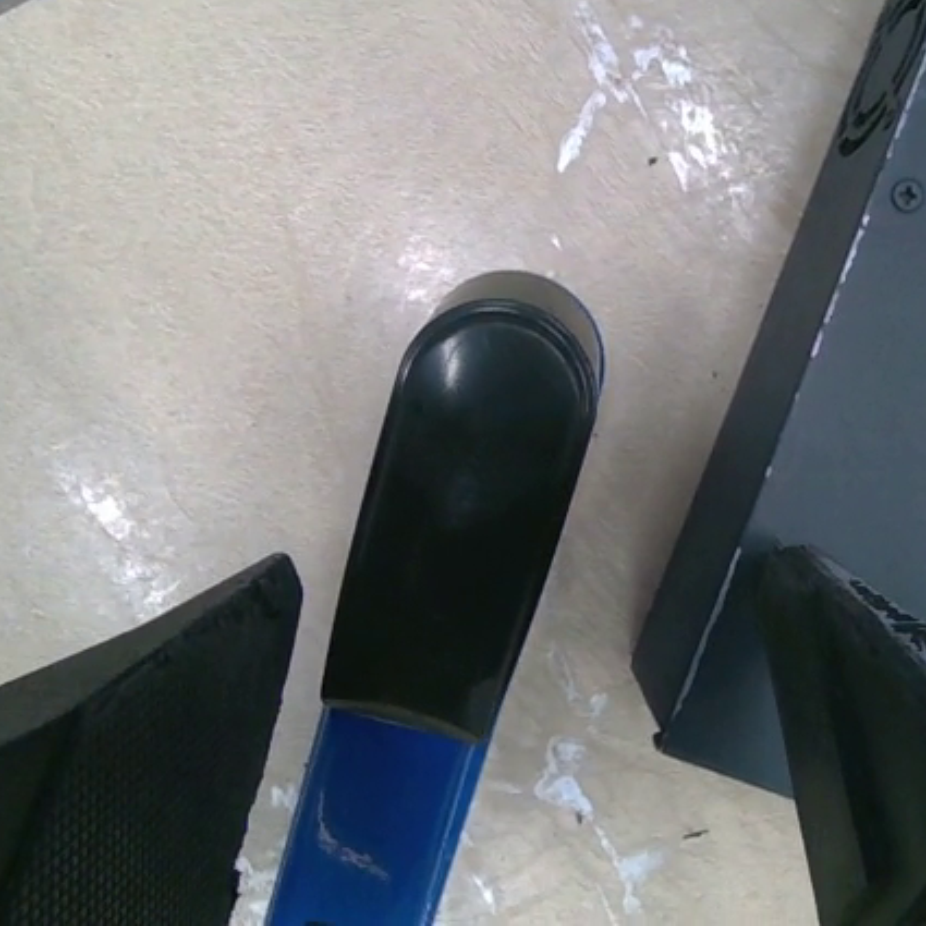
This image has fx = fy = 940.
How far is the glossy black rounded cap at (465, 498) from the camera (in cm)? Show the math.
True span ≈ 2.6 cm
Endpoints: (372, 472), (560, 526)
Apparent span = √((560 - 372)² + (526 - 472)²) = 196 px
Depth = focal length · true span / apparent span = 940 · 2.6 / 196 = 12.5 cm
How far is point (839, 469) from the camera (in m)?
0.153
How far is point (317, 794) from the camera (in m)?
0.141
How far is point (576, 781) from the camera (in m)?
0.195
